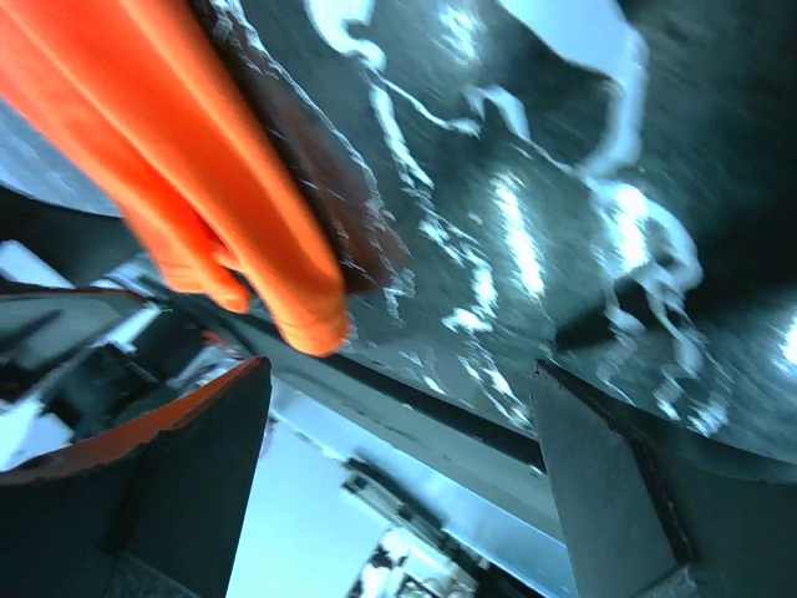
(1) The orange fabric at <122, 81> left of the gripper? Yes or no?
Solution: Yes.
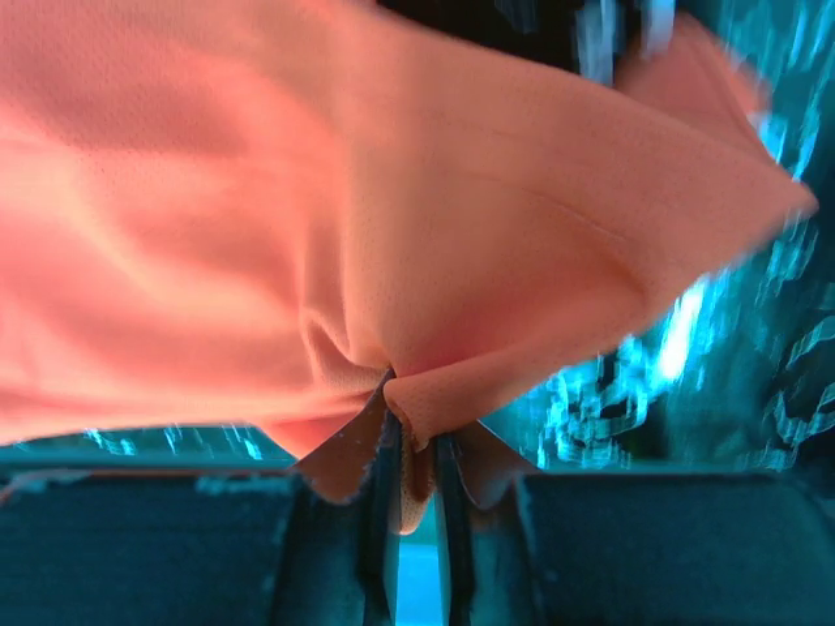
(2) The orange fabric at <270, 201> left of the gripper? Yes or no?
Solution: Yes.
